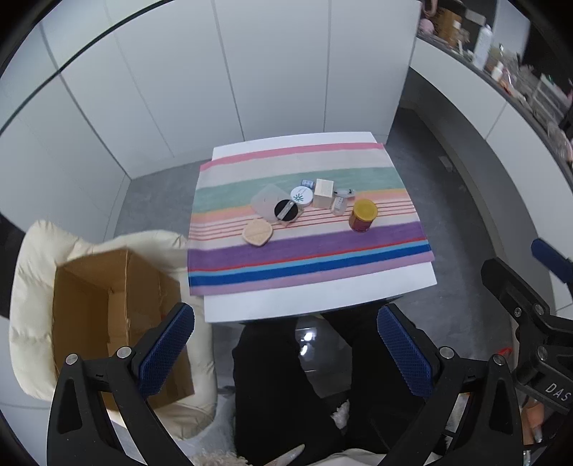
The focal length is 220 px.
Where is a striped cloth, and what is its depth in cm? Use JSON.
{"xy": [308, 251], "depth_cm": 48.6}
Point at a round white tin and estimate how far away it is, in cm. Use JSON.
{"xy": [301, 196], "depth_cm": 53.1}
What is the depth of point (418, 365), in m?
0.064
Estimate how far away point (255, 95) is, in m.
0.910
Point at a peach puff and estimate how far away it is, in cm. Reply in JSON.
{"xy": [257, 232], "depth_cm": 49.5}
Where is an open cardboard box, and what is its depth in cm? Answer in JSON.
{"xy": [115, 323], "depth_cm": 45.3}
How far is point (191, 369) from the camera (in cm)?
42.7
